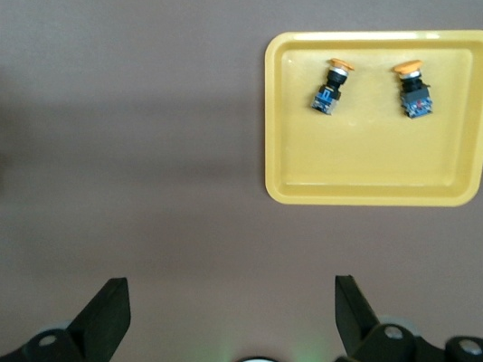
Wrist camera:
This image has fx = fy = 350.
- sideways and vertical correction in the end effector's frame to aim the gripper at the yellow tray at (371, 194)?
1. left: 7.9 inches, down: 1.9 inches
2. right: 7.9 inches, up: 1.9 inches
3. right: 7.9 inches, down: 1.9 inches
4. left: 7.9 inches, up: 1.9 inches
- 3. right: 7.9 inches, down: 1.9 inches
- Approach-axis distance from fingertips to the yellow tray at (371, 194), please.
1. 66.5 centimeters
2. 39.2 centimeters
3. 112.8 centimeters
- 2. 39.2 centimeters
